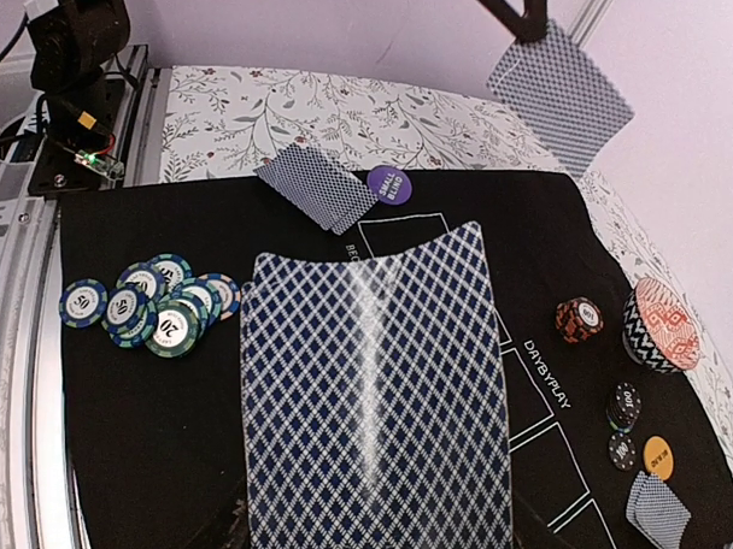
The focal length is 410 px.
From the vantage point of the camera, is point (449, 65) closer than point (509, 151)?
No

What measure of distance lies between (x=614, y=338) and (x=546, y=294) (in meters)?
0.100

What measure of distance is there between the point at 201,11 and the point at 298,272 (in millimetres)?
556

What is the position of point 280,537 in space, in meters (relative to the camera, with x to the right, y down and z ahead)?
(-0.015, 0.047, 0.061)

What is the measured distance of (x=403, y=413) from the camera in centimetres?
7.6

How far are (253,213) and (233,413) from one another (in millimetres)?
168

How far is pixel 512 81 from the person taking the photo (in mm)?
190

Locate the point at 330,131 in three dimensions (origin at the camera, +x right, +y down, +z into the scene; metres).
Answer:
(-0.041, -0.165, 0.454)

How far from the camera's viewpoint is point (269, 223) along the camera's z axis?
335mm

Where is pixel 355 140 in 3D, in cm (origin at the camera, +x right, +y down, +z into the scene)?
(-1.3, -15.5, 45.6)

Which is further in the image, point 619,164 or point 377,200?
point 619,164

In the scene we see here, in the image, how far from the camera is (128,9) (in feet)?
1.359

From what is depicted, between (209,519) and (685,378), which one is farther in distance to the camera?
(685,378)

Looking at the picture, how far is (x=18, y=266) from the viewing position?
0.783 ft

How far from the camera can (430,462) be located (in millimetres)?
71

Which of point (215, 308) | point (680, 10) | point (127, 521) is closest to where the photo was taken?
point (127, 521)

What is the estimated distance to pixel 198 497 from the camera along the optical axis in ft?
0.663

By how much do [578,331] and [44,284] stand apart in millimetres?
459

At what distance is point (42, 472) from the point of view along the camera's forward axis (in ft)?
0.570

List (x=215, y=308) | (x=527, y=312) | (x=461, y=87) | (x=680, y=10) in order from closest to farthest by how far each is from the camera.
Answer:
(x=215, y=308)
(x=527, y=312)
(x=680, y=10)
(x=461, y=87)

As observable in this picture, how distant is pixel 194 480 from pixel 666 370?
1.406ft

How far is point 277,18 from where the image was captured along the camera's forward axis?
50.4 cm

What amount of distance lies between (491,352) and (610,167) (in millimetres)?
722
